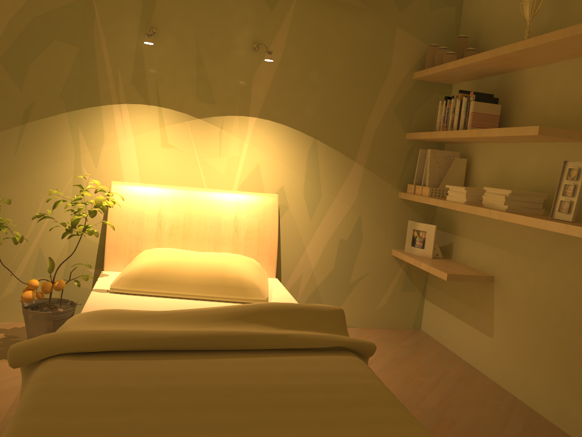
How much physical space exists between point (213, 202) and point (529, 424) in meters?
2.08

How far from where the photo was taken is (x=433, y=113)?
3630 millimetres

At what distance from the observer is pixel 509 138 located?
105 inches

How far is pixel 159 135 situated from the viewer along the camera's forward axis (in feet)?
10.6

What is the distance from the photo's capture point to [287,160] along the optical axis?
344 cm

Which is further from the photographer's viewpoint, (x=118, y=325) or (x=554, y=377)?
(x=554, y=377)

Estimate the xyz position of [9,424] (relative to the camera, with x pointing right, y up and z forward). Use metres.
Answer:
(-0.71, -0.52, 1.34)

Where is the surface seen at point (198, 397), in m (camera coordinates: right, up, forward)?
(-0.27, -0.51, 1.52)

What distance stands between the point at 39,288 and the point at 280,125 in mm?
1775

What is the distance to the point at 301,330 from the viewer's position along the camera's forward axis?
7.22 feet

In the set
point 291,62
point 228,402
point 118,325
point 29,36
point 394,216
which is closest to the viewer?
point 228,402

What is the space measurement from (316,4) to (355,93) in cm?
60

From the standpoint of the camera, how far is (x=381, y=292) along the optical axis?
12.2 ft

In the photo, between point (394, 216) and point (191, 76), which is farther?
point (394, 216)

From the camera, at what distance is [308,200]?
11.5 ft

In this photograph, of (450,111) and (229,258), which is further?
(450,111)

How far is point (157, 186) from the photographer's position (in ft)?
10.6

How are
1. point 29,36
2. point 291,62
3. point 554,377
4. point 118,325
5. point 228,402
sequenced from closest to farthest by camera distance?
point 228,402 < point 118,325 < point 554,377 < point 29,36 < point 291,62

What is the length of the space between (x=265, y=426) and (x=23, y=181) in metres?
2.39

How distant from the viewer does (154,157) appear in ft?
10.6

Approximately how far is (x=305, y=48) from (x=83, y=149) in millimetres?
1501

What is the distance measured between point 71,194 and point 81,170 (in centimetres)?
15

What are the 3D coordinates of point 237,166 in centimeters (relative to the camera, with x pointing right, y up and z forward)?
(-34, 33, 337)
